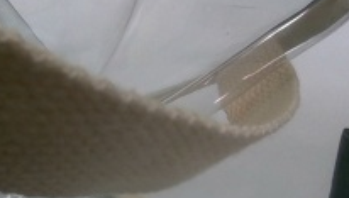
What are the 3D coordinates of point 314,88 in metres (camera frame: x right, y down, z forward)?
(0.122, -0.008, 0.346)

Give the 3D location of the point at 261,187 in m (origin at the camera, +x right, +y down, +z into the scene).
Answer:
(0.050, 0.052, 0.219)

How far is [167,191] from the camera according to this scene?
0.197 meters

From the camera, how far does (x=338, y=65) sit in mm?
405

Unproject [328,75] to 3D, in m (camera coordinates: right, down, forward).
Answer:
(0.146, -0.022, 0.380)

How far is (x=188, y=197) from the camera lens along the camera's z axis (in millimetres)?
198

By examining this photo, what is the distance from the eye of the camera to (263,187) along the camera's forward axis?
0.220 meters

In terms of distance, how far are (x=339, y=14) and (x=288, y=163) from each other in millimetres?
140

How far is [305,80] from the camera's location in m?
0.357

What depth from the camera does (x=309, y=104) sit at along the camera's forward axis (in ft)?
1.043

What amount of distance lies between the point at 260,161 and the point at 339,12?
5.26 inches

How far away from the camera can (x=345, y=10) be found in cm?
12.4

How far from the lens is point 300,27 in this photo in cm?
12.9

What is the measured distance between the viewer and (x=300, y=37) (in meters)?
0.124
